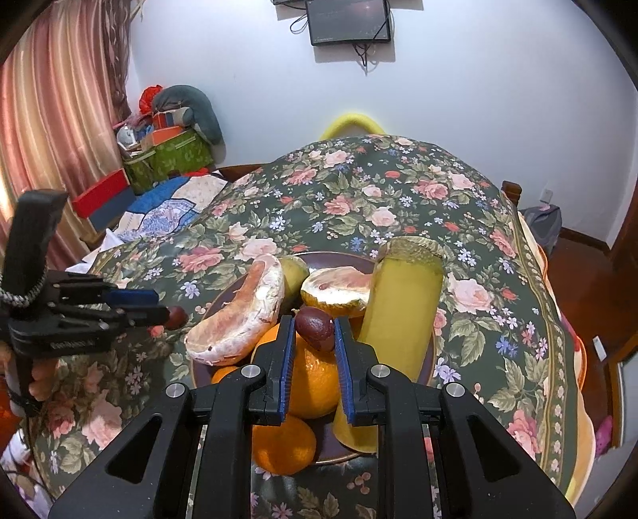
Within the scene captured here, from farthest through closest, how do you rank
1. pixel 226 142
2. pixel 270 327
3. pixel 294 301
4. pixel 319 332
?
pixel 226 142
pixel 294 301
pixel 270 327
pixel 319 332

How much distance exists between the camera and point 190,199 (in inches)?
33.02

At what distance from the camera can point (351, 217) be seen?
343 millimetres

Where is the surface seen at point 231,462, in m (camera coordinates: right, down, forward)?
(-0.019, 0.046, 0.042)

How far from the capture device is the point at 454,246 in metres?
0.27

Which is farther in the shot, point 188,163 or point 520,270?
point 188,163

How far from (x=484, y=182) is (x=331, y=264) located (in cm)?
38.8

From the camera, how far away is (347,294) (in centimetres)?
14.0

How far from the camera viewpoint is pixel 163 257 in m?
0.29

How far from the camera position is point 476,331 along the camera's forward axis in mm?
177

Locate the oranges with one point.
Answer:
(315,383)

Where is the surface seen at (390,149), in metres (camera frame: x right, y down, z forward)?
(0.166, -0.243, 0.463)

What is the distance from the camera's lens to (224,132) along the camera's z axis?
56.04 inches

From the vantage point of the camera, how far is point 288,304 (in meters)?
0.20

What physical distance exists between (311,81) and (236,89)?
487 millimetres

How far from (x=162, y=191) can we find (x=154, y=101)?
1015 mm

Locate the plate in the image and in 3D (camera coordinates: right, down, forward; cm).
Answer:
[339, 260], at (2.7, -0.5, 24.4)

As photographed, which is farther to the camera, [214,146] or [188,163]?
[214,146]

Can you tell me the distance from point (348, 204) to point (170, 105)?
62.53 inches
